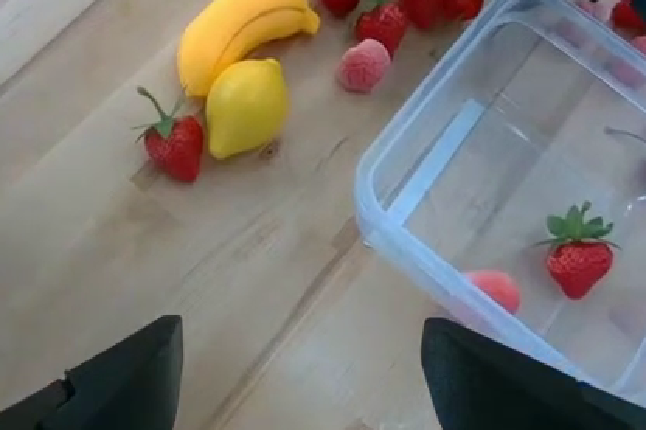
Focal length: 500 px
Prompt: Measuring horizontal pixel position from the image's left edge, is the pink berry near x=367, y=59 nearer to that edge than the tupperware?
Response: yes

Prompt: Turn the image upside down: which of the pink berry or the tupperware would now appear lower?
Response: the pink berry

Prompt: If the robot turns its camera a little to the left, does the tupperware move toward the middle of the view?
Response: no

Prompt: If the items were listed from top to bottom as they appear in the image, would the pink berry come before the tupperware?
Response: yes

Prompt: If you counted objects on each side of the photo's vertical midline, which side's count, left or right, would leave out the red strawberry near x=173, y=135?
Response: right

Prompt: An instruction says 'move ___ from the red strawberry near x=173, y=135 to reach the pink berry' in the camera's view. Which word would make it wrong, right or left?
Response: left

